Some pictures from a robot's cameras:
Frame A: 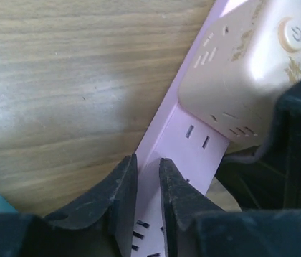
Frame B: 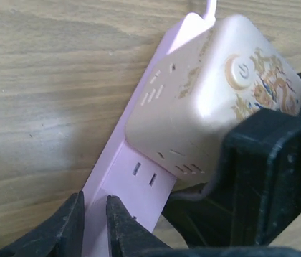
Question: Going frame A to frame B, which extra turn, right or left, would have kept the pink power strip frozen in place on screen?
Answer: left

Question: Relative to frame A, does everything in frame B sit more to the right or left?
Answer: left

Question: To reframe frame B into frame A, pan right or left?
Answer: left

